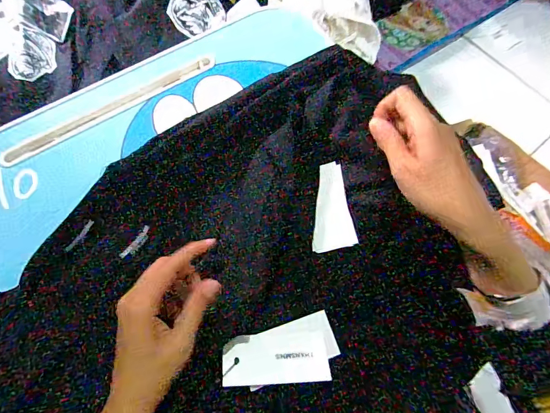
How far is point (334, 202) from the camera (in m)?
0.390
